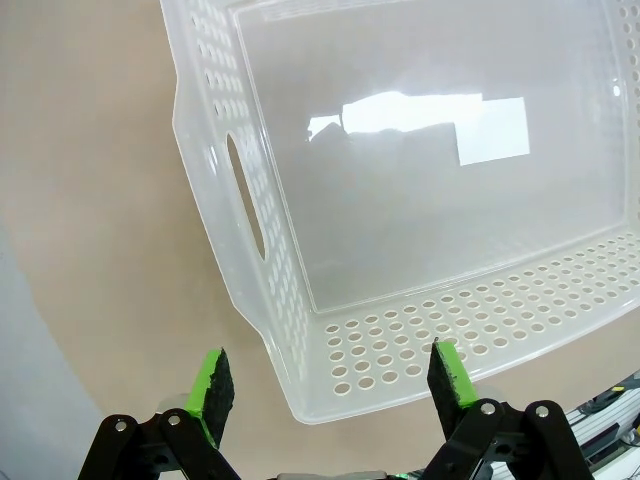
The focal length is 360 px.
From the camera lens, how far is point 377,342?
7.53 inches

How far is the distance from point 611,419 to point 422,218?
0.773 meters

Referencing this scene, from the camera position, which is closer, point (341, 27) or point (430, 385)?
point (430, 385)

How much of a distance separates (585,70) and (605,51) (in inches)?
1.16

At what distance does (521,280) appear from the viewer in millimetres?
202

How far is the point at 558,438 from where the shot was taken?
70 mm

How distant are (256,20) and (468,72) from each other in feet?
0.385

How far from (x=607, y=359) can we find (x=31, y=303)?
507 mm

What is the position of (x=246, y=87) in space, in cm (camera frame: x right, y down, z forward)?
(-3.7, -8.0, 16.9)

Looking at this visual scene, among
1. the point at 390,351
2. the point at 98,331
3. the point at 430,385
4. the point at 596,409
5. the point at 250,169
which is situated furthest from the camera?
the point at 596,409

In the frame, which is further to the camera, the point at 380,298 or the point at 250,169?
the point at 380,298

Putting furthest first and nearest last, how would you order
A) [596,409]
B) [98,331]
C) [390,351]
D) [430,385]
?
[596,409] > [98,331] > [390,351] > [430,385]

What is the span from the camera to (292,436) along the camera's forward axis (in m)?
0.260

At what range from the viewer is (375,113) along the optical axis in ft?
0.593

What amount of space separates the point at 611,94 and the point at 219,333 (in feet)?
1.035

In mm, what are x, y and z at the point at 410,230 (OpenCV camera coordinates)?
(52, -9, 205)

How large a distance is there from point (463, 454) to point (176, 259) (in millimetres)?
182

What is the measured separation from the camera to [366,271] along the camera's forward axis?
8.36 inches

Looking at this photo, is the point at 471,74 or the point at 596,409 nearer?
the point at 471,74

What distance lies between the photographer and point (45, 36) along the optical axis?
14.8 cm

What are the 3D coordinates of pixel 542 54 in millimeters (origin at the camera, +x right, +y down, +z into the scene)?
(135, -116, 169)

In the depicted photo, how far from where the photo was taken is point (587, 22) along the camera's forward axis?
15.9 centimetres

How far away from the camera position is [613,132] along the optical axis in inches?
7.34
